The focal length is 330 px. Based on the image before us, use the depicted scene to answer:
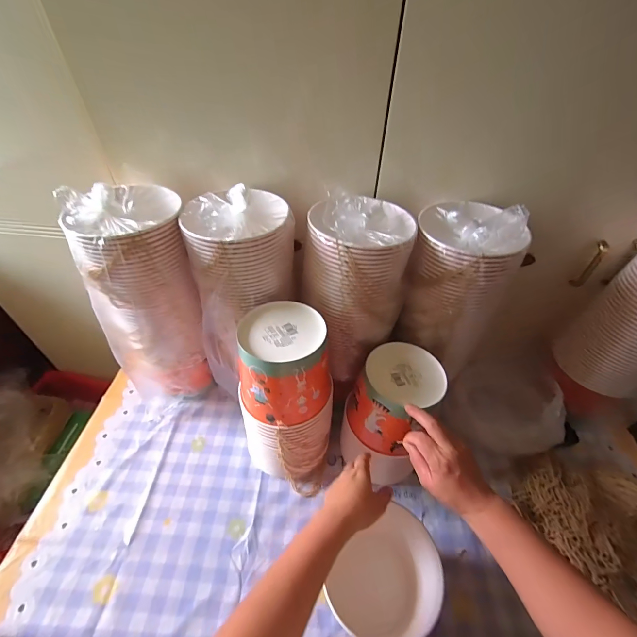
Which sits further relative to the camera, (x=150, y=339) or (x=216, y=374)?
(x=216, y=374)

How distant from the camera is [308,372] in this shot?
0.472m

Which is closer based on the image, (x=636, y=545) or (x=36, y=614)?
(x=36, y=614)

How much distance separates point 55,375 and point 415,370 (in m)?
1.132

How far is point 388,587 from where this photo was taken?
0.551 m

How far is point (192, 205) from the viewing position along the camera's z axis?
53.2 centimetres

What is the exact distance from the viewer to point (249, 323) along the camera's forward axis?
19.87 inches

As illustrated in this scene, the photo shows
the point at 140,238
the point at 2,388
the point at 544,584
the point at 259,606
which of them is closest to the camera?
the point at 259,606

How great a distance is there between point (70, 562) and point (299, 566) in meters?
0.457

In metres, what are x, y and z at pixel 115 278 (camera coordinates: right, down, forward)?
(-0.299, -0.059, 0.485)

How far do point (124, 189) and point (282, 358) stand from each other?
40.8 centimetres

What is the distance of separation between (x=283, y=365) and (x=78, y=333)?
98.0 cm

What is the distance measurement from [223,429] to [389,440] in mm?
371

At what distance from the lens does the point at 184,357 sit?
0.647 meters

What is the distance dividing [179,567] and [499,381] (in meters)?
0.757

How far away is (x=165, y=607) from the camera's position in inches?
19.86

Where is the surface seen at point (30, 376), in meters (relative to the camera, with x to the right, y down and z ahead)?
(-0.871, 0.174, 0.992)

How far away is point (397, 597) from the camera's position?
544mm

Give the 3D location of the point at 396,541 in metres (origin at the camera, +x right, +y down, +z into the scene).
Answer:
(0.137, 0.392, 0.578)

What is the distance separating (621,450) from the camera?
0.729 metres

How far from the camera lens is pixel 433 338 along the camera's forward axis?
0.574m

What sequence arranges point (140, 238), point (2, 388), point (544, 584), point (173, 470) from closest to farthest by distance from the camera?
point (544, 584) → point (140, 238) → point (173, 470) → point (2, 388)

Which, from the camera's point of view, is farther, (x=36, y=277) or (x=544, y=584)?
(x=36, y=277)
